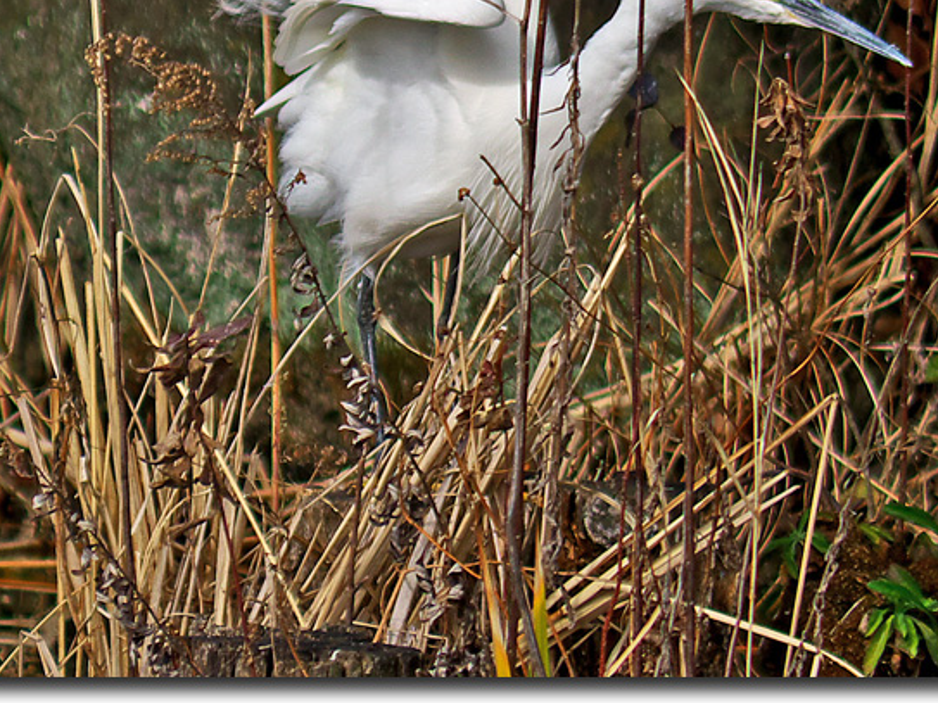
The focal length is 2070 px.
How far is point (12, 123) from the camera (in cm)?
158.9
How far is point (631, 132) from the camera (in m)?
1.568
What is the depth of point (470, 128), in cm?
149.5
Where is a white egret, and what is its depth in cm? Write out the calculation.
Pixel: (456, 56)
Opposite edges: (270, 97), (892, 45)
Size in the image = √((892 − 270)² + (97 − 45)²) = 624 px
Physical size ≈ 44.8 cm
Depth = focal length × physical size ÷ size in the image = 2070 × 44.8 ÷ 624 = 148.6 cm
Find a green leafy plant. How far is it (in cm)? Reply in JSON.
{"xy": [930, 612], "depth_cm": 126.0}
